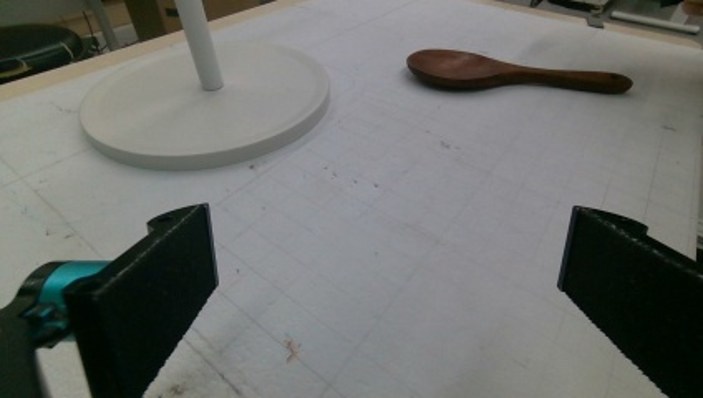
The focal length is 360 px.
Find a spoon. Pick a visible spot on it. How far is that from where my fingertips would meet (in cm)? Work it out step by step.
Where the fingertips would meet: pixel (382, 222), depth ~ 11.4 cm
Spoon: pixel (448, 68), depth ~ 34.8 cm
Ahead = object depth - fingertip depth = 34.8 - 11.4 = 23.4 cm
Right of the fingertips ~ 8.4 cm
Down from the fingertips ~ -13.4 cm
Distance = sqrt(ahead**2 + right**2 + down**2) = sqrt(23.4**2 + 8.4**2 + (-13.4)**2) = 28.2 cm
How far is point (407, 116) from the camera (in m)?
0.309
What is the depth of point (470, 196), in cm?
23.8
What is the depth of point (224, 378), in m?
0.151
